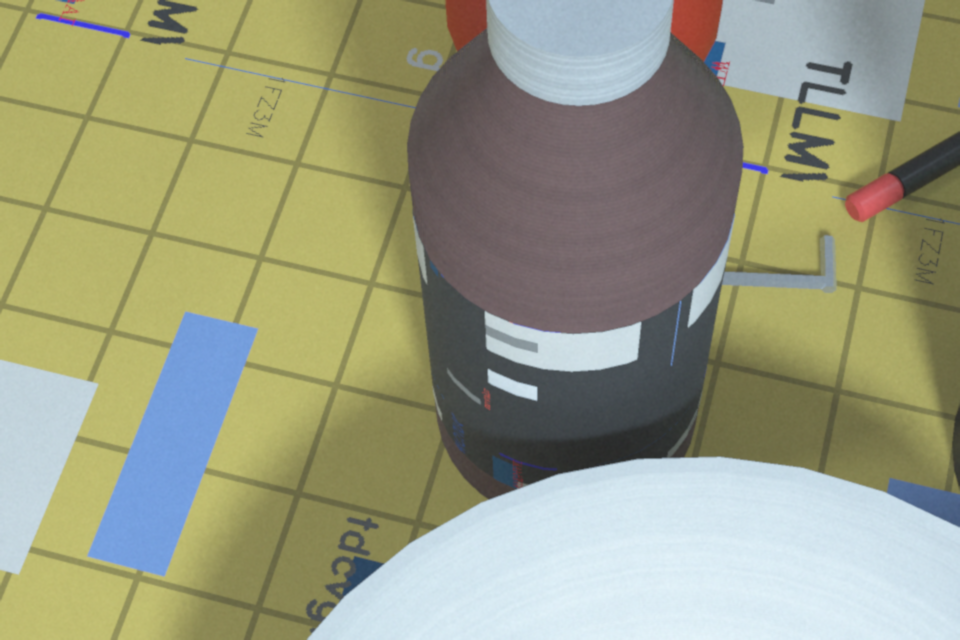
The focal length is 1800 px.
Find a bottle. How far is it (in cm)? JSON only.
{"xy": [571, 237], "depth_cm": 30.5}
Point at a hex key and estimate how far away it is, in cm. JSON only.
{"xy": [794, 280], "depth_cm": 43.0}
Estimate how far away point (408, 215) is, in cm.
44.5
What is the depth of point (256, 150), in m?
0.455
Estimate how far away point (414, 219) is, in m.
0.337
